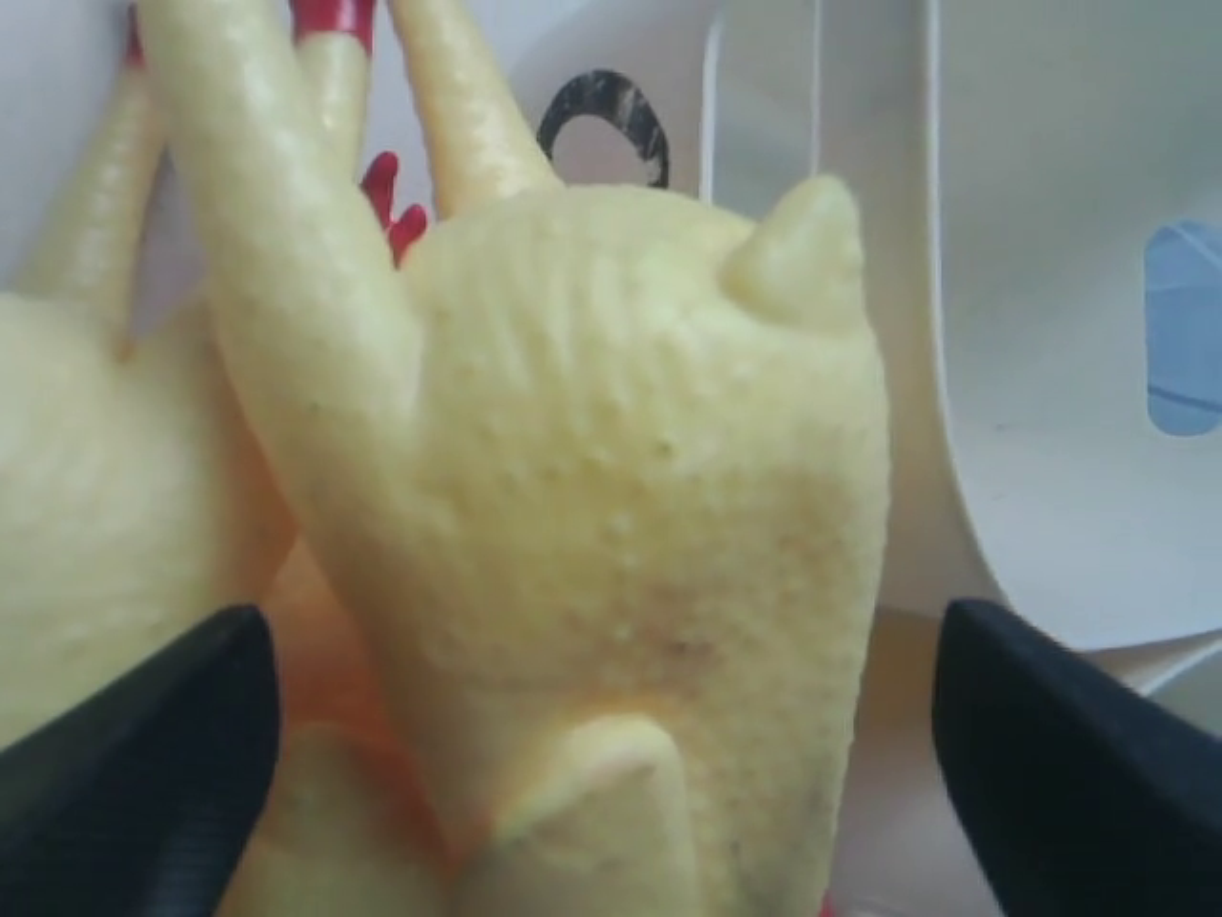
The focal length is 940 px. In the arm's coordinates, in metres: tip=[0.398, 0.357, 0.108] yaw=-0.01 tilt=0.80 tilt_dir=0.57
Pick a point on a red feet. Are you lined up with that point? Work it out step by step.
Red feet: pixel (379, 180)
Going straight down, the gripper lands at: (603, 669)
Offset right in the picture ≈ 0.026 m (measured parallel to the ground, though from here the point appears left of the landing spot)
Offset up in the picture ≈ 0.092 m
Picture right, in the arm's axes = (cos(yaw), sin(yaw)) = (cos(-0.01), sin(-0.01)) = (1.000, -0.010)
Picture up, in the arm's axes = (-sin(yaw), cos(yaw)) = (0.010, 1.000)
Move = offset right · picture right + offset up · picture up = 0.026 · (1.000, -0.010) + 0.092 · (0.010, 1.000) = (0.027, 0.092) m
New position = tip + move = (0.398, 0.357) + (0.027, 0.092) = (0.425, 0.449) m
Length of the move = √(0.027² + 0.092²) = 0.096 m
Lined up (within 0.02 m)? 0.096 ≥ 0.02, so no
